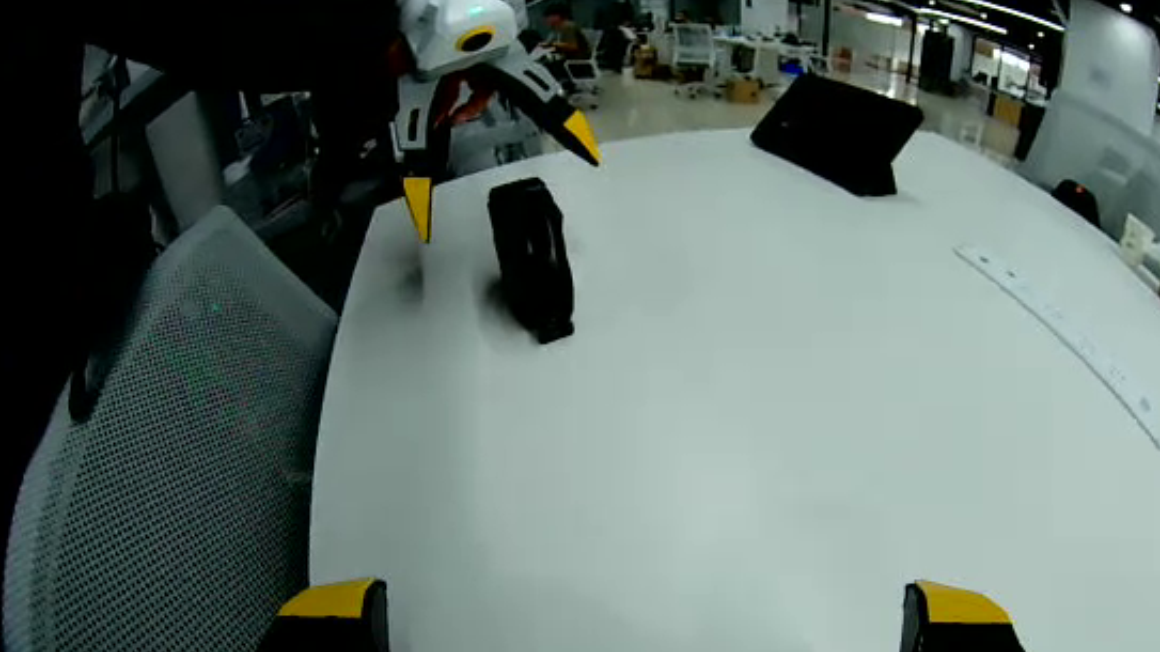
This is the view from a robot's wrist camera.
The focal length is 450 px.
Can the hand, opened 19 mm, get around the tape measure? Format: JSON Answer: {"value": false}
